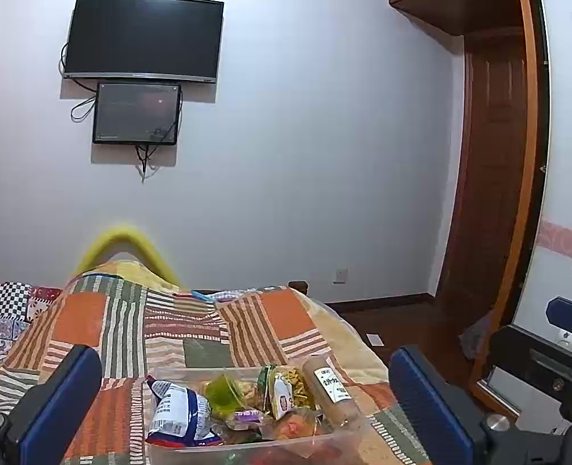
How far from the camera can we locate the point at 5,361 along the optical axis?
49.4 centimetres

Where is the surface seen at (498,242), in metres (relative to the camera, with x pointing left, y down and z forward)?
(-1.322, 0.045, 1.874)

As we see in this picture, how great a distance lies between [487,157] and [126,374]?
2.265m

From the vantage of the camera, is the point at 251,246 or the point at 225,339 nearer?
the point at 225,339

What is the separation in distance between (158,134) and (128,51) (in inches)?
16.44

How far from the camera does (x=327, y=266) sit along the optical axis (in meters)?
2.058

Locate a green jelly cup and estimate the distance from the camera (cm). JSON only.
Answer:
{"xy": [224, 392], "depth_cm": 37.9}

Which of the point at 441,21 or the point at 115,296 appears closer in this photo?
the point at 115,296

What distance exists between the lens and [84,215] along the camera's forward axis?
1.446 m

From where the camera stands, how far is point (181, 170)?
1592 mm

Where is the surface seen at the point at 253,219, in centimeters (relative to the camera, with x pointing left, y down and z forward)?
(16.8, -6.6, 179.6)

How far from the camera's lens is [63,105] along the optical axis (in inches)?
50.71

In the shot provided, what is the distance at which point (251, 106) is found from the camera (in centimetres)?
165.1

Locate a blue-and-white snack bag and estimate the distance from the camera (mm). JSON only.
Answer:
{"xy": [178, 411], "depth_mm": 311}

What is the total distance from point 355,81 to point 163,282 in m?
1.528

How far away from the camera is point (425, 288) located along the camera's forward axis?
2.478m

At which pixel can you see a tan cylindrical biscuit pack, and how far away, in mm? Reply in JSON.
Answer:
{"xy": [330, 389], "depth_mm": 385}

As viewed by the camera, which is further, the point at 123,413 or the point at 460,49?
the point at 460,49

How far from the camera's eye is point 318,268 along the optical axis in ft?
6.680

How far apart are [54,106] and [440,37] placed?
242.3 centimetres
